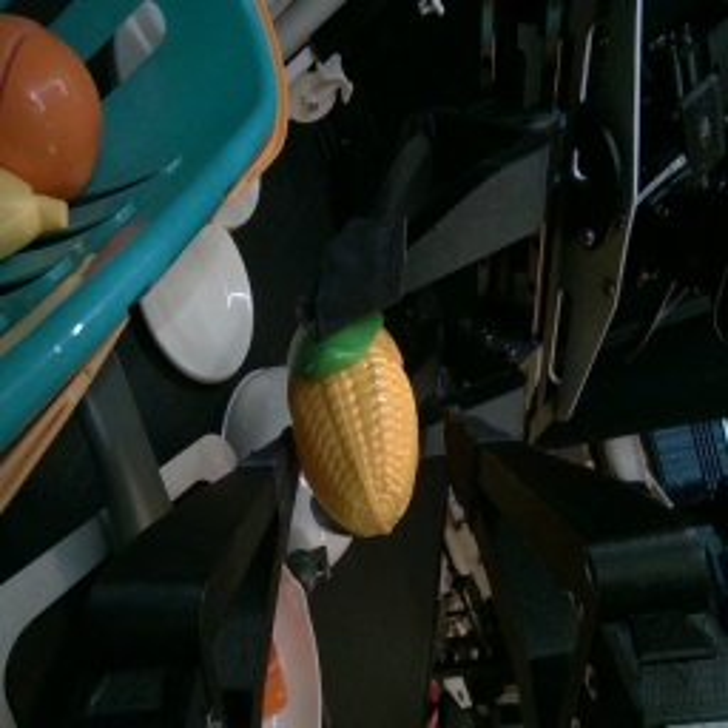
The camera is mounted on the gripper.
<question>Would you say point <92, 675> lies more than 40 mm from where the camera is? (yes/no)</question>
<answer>yes</answer>
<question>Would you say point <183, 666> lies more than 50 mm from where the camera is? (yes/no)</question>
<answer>yes</answer>
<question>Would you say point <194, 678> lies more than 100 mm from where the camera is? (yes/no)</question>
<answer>no</answer>
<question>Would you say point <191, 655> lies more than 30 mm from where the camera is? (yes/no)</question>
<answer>yes</answer>
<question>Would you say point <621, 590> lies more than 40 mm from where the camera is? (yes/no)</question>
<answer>yes</answer>
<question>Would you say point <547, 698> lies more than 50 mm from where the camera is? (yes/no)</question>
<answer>yes</answer>
